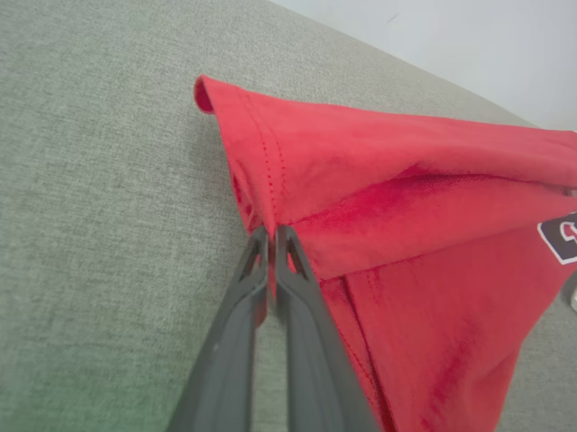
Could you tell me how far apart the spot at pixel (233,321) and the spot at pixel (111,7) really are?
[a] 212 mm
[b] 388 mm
a
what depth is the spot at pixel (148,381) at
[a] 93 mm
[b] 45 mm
a
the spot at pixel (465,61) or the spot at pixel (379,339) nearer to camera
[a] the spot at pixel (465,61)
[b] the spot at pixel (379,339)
b
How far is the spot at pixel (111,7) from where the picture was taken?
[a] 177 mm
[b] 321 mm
a
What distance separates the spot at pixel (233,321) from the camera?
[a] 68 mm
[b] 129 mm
a
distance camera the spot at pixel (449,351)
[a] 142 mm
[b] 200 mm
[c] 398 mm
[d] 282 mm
a
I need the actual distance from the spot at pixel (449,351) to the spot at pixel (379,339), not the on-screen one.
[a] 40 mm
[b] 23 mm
a
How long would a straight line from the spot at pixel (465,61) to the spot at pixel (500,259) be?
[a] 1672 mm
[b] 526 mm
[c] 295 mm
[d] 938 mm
b
